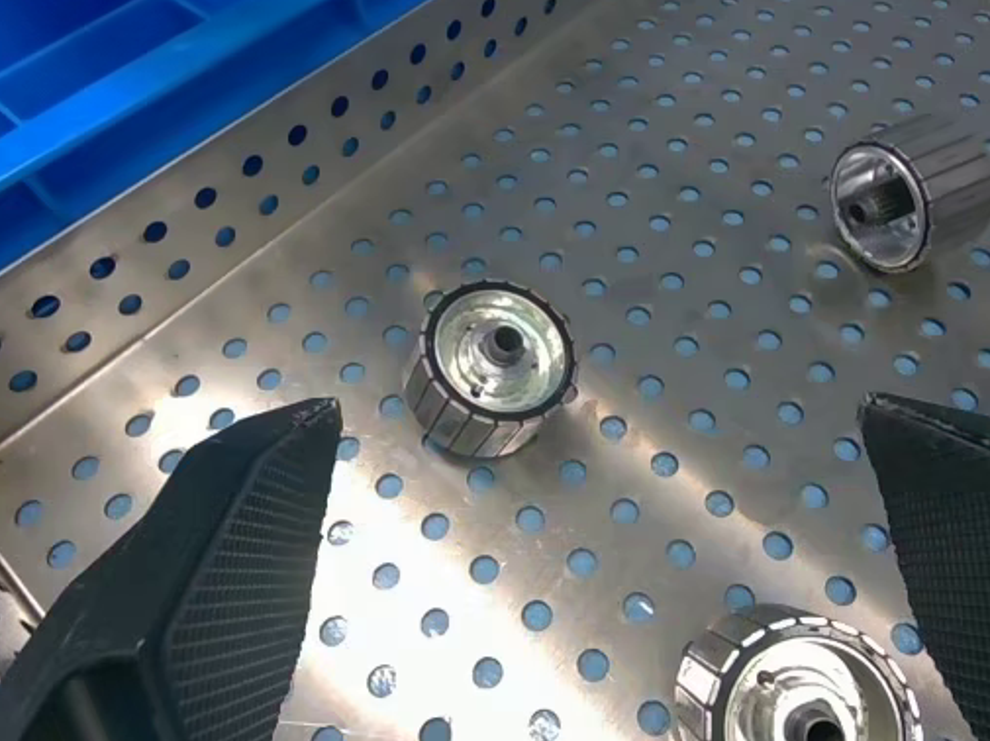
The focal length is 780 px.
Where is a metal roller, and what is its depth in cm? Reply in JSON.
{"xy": [491, 373], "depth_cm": 18.8}
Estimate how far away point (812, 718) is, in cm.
13.9
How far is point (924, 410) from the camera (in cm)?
9.1
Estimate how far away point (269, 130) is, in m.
0.219
